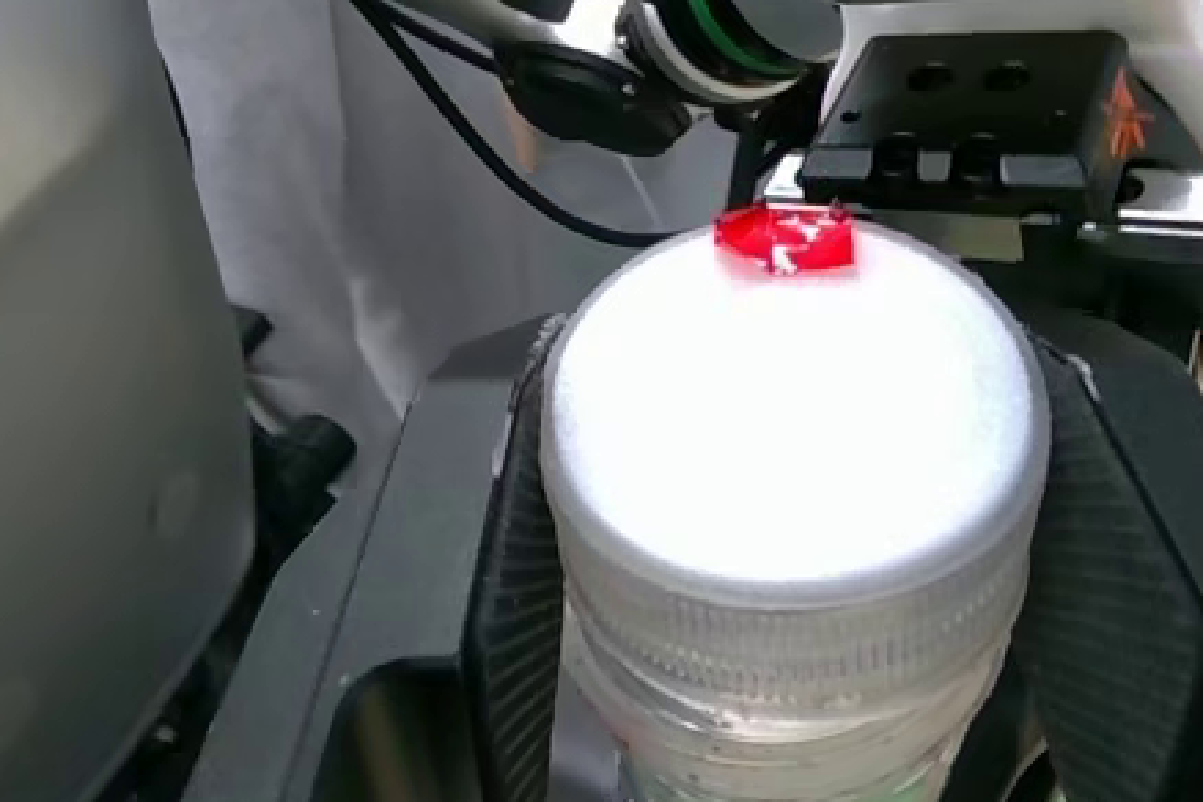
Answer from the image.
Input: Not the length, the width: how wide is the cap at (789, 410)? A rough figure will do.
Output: 3 cm.
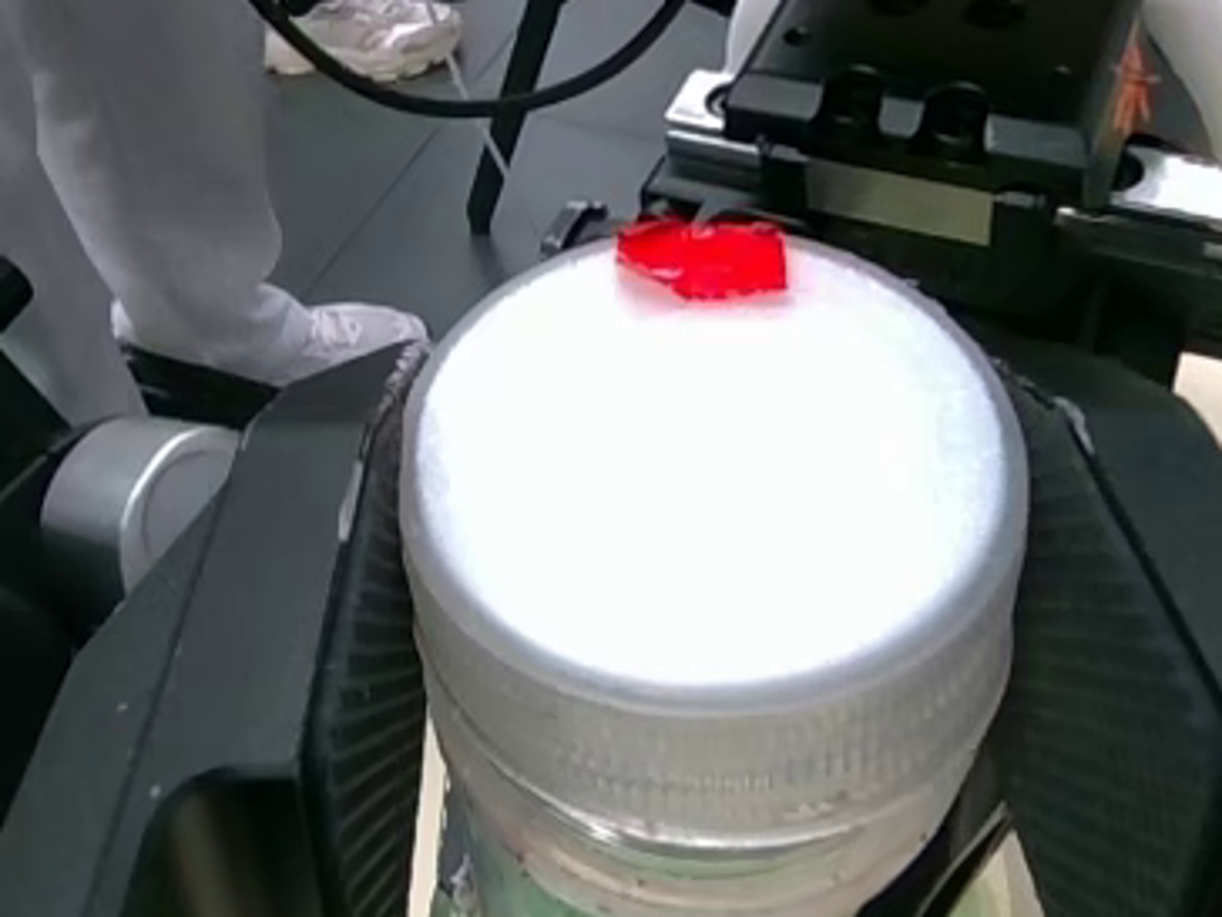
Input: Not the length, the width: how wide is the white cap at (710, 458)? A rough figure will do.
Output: 3 cm.
